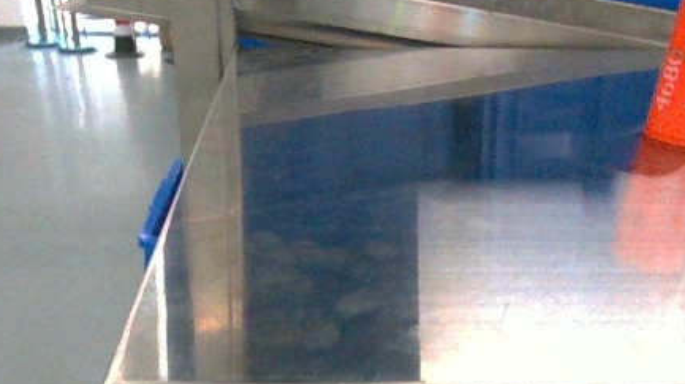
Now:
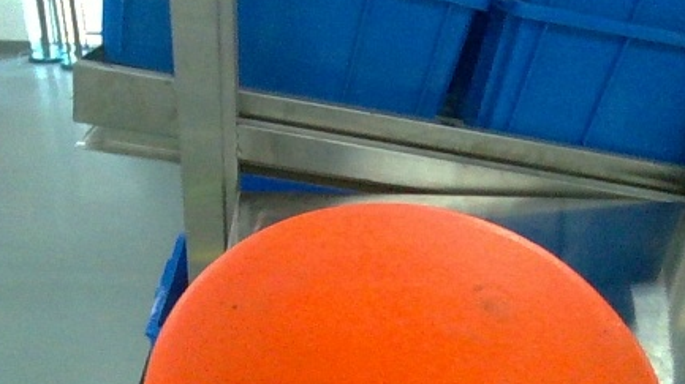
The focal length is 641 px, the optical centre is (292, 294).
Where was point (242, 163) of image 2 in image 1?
[239, 21]
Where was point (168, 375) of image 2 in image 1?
moved
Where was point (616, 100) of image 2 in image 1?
out of view
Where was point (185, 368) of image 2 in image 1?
moved
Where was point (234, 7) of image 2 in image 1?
out of view
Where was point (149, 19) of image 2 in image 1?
out of view
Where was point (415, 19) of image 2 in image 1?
out of view
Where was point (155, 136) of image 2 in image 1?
out of view
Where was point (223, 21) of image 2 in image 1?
out of view
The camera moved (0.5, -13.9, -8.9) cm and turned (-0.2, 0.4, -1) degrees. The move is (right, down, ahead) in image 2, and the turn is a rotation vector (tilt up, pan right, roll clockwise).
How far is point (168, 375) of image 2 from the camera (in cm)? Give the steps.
Same point in image 1: it moved, so can't triangulate
Depth ≈ 6.6 cm
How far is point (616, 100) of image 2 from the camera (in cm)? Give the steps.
Same point in image 1: out of view, so can't triangulate
Depth ≈ 78.1 cm
